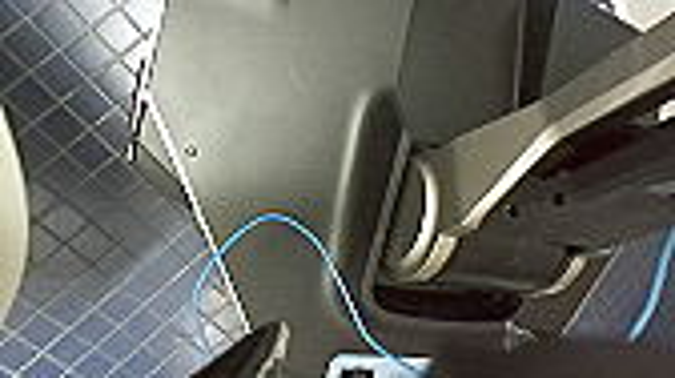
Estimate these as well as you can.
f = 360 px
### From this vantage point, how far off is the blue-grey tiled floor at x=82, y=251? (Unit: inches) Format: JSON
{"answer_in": 22.3}

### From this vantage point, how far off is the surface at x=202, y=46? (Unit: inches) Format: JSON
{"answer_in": 12.2}

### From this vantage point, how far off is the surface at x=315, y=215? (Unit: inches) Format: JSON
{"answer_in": 13.4}

